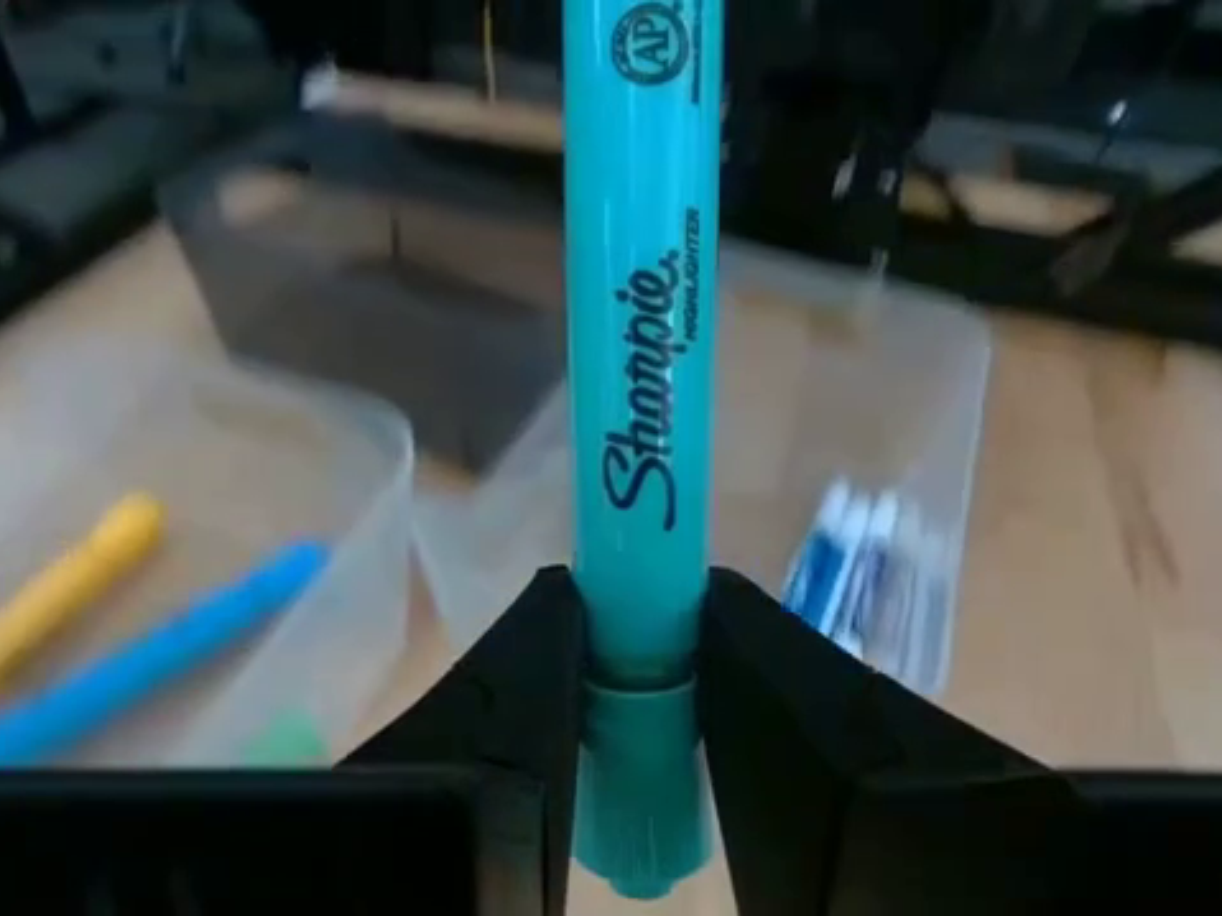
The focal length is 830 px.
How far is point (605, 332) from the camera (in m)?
0.087
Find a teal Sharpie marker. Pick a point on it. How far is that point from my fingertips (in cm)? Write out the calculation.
Where the fingertips would meet: pixel (639, 611), depth: about 11.0 cm
Teal Sharpie marker: pixel (641, 381), depth: about 8.8 cm
Forward = object depth - fingertip depth = 8.8 - 11.0 = -2.2 cm
Right of the fingertips: about -0.2 cm
Down from the fingertips: about -2.8 cm
Straight-line distance = sqrt(forward^2 + right^2 + down^2) = sqrt((-2.2)^2 + (-0.2)^2 + (-2.8)^2) = 3.6 cm
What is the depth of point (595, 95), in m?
0.082
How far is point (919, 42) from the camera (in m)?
0.405
